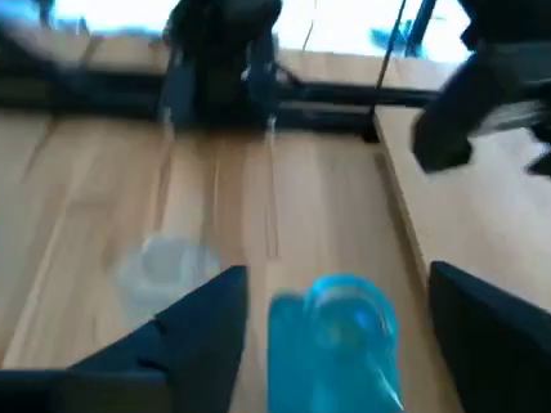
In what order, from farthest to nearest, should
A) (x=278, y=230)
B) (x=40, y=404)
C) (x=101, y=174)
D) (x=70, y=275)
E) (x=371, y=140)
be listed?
(x=371, y=140)
(x=101, y=174)
(x=278, y=230)
(x=70, y=275)
(x=40, y=404)

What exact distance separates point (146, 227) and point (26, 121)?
0.192m

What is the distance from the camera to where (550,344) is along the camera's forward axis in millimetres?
61

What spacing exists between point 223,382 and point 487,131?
111 mm

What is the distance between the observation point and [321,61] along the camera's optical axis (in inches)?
21.65

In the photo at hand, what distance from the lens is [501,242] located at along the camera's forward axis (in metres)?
0.329

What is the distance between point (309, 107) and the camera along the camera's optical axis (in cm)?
47.3

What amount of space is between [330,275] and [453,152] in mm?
227

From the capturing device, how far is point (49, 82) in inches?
16.70

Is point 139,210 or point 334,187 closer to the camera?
point 139,210

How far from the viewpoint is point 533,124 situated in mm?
155

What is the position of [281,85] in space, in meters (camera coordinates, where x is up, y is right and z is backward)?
(0.137, 0.007, -0.474)

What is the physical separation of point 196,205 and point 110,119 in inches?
6.07

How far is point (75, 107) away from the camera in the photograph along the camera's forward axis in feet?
1.460

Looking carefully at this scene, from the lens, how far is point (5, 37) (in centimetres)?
38.8

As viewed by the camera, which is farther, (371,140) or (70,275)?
(371,140)

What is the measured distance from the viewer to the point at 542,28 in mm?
159

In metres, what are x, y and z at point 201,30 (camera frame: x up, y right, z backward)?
(0.153, -0.064, -0.367)

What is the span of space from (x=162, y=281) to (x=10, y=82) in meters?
0.336

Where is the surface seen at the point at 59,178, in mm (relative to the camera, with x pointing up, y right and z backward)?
(26, -197, -394)

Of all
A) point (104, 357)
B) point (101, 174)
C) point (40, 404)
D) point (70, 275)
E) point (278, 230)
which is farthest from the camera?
point (101, 174)

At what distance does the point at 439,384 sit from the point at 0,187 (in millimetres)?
400
